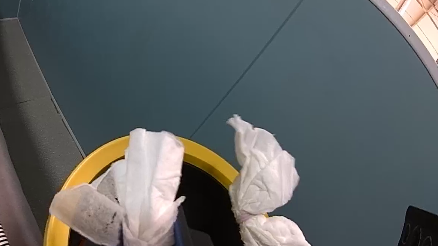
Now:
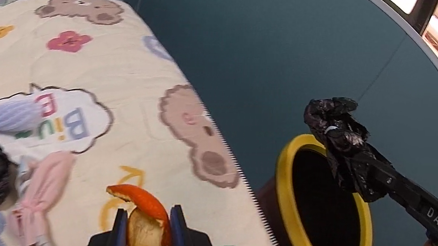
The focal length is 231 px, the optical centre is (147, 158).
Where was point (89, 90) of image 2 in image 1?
out of view
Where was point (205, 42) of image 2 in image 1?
[68, 28]
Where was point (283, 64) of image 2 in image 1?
[143, 37]
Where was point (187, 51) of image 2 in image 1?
[54, 41]
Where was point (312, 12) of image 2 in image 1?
out of view
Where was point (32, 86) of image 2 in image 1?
out of view
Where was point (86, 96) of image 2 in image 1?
out of view
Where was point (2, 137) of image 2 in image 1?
out of view
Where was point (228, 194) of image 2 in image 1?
out of view
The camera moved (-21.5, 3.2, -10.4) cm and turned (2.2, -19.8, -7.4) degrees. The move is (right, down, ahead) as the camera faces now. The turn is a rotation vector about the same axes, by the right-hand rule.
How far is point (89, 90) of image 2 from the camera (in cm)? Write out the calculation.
Match in image 1: out of view, so can't triangulate
Depth by eye ≈ 32.7 cm
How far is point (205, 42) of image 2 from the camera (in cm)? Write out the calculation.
Match in image 1: (68, 28)
Lens distortion: too large to triangulate
Depth by eye ≈ 87.3 cm
